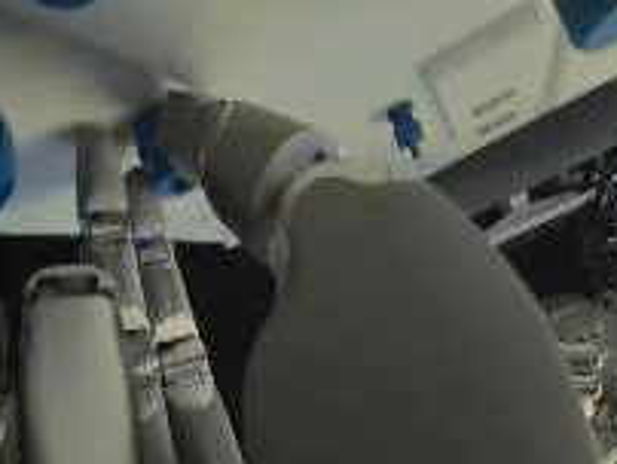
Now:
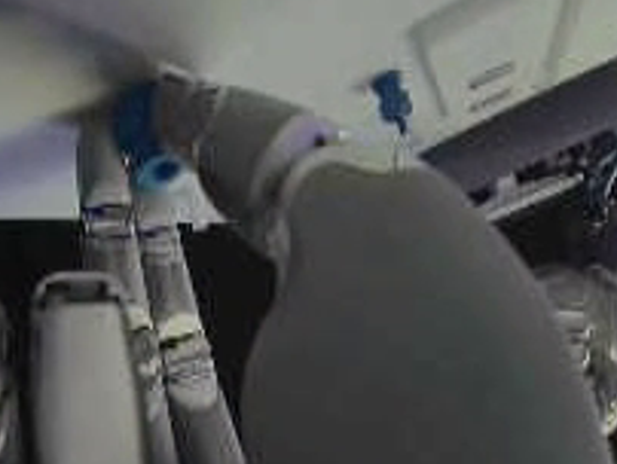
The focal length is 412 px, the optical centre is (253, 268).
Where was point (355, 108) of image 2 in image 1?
[371, 135]
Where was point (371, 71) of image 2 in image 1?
[385, 103]
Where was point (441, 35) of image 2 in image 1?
[448, 68]
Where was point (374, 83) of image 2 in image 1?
[388, 114]
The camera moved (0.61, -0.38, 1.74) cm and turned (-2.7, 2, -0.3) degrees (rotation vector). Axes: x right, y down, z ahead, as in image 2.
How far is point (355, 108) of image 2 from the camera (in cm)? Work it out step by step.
In image 1: (371, 135)
Lens distortion: too large to triangulate
Depth ≈ 17.7 cm
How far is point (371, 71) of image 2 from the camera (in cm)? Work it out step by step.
In image 1: (385, 103)
Lens distortion: too large to triangulate
Depth ≈ 15.1 cm
